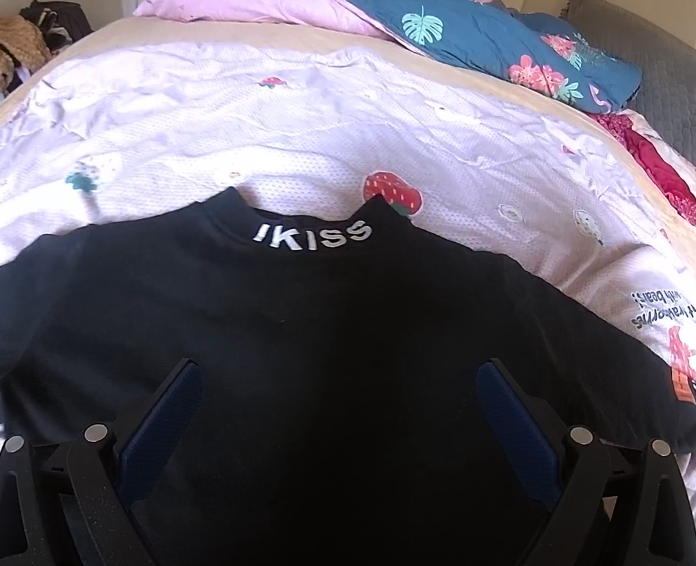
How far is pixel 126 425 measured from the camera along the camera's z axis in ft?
0.225

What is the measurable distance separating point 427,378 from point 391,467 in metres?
0.061

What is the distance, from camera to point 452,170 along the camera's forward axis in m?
0.370

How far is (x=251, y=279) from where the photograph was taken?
0.221 m

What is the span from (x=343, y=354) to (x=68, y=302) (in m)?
0.196

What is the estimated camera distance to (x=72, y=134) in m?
0.287

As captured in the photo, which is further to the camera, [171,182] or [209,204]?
[171,182]

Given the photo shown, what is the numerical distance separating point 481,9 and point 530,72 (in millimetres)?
233

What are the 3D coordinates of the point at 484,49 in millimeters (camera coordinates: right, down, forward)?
(377, -628, 693)

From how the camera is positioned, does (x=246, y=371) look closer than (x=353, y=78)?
Yes

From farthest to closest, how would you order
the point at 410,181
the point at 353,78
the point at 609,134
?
1. the point at 609,134
2. the point at 353,78
3. the point at 410,181

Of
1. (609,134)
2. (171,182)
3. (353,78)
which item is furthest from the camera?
(609,134)

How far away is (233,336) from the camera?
19.3 cm

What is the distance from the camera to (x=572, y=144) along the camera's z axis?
1.763 feet

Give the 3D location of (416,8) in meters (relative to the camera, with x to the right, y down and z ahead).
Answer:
(0.192, -0.735, 0.666)

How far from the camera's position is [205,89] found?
37.3 centimetres

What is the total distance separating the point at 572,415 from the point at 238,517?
0.228 metres

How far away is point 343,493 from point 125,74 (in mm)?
593

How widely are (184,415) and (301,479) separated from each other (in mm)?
90

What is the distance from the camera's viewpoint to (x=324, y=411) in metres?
0.180

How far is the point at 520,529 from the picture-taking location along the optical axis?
0.145 m

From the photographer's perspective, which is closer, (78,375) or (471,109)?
(78,375)

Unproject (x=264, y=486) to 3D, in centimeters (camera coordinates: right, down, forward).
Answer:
(-4.3, 10.8, 14.9)
